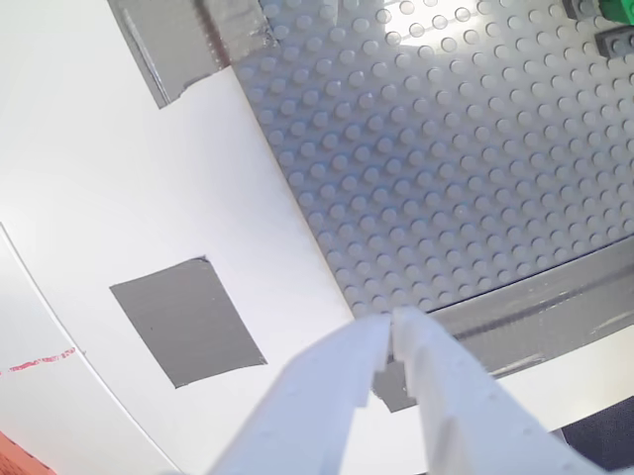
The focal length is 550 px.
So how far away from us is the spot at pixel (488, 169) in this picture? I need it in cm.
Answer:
18.3
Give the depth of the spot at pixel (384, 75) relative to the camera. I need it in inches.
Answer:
6.7
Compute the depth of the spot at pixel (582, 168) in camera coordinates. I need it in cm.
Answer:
18.1
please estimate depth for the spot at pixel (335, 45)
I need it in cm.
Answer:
16.8
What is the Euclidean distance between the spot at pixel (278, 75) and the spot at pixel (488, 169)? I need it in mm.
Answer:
78
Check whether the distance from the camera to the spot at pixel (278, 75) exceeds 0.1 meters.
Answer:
yes
